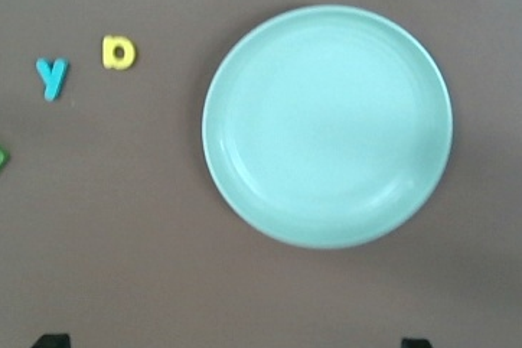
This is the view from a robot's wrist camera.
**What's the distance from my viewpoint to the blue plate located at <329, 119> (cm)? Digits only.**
46.1

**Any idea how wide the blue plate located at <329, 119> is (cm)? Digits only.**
19.7

